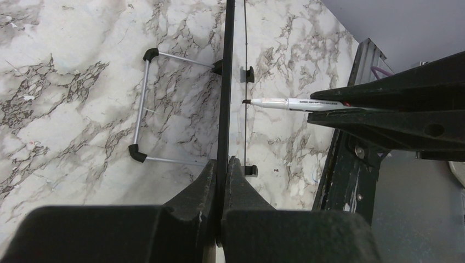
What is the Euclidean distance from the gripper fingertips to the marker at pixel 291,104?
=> 7.5cm
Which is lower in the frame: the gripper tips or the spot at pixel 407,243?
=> the spot at pixel 407,243
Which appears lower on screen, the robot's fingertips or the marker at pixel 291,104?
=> the robot's fingertips
